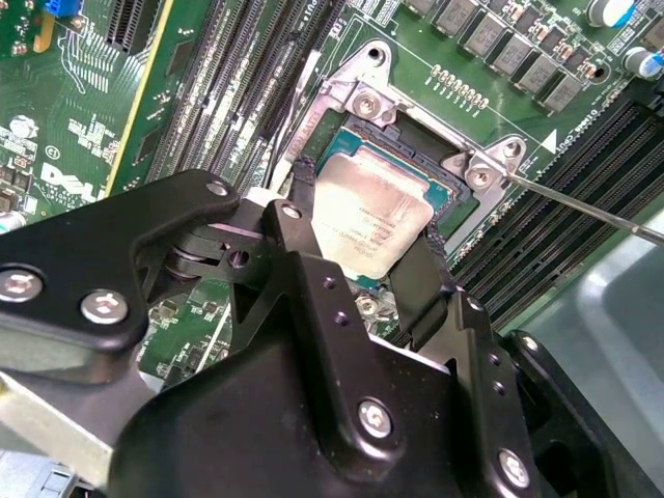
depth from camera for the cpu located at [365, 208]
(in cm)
14.2cm.
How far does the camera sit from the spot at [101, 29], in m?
0.125m.
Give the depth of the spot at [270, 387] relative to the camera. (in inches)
2.6in.
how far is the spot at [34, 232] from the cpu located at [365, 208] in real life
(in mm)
98mm.
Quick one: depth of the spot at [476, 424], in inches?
2.8in.
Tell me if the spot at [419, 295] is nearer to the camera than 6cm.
No.
